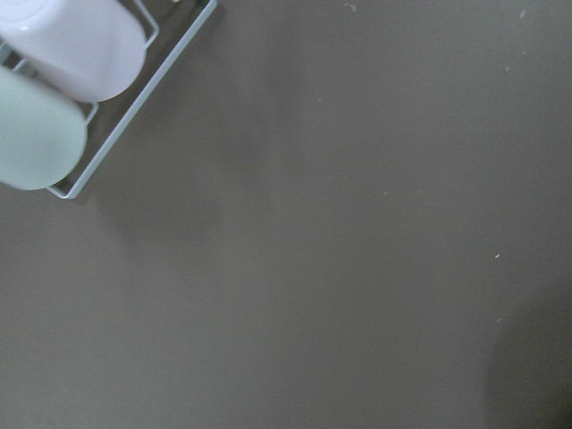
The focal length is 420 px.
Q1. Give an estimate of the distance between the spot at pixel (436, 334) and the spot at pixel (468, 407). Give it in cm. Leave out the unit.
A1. 7.7

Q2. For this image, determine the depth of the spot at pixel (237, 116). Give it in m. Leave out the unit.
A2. 0.390

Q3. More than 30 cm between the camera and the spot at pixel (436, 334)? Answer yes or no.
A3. yes

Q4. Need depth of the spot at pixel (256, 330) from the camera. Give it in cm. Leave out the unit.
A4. 39.2

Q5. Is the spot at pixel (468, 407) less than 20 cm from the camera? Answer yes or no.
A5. no

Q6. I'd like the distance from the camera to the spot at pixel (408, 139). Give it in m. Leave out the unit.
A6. 0.394

